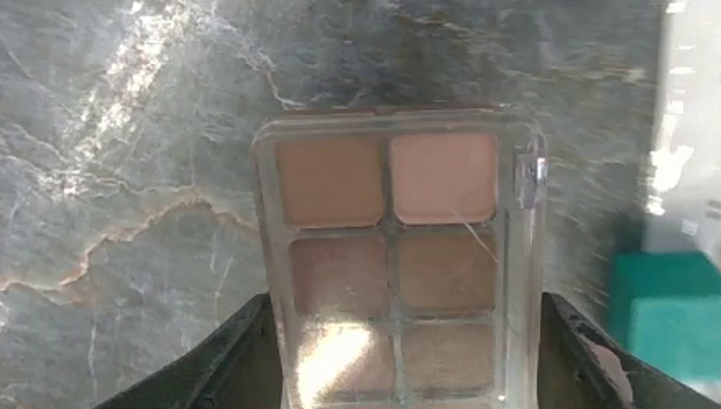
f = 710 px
Question: Find the depth of the point at (81, 319). Answer in cm. Answer in JSON.
Answer: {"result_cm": 18.6}

Question: What is the distance between the camera and the point at (76, 13)? Answer in cm. Answer in JSON.
Answer: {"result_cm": 16.0}

Question: Please report the distance between the lens and the point at (562, 222). Answer in cm. Answer in JSON.
Answer: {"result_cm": 17.9}

